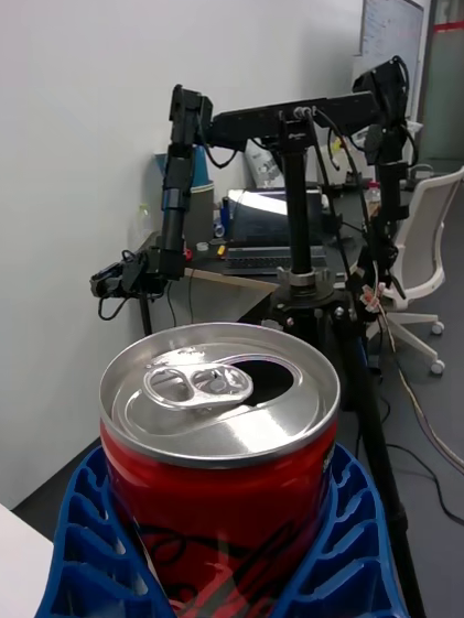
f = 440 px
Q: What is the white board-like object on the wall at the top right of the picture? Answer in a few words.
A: A whiteboard
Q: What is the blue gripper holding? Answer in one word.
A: Can
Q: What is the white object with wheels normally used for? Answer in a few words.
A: Sitting on
Q: How far is the whiteboard at column 389, row 29 from where the picture was taken in cm?
A: 304
Q: Please tell me the depth of the surface at column 82, row 365 as seen from the camera. (Unit: cm)
A: 158
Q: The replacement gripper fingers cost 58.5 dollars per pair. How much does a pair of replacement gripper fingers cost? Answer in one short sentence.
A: A pair costs 58.5 dollars.
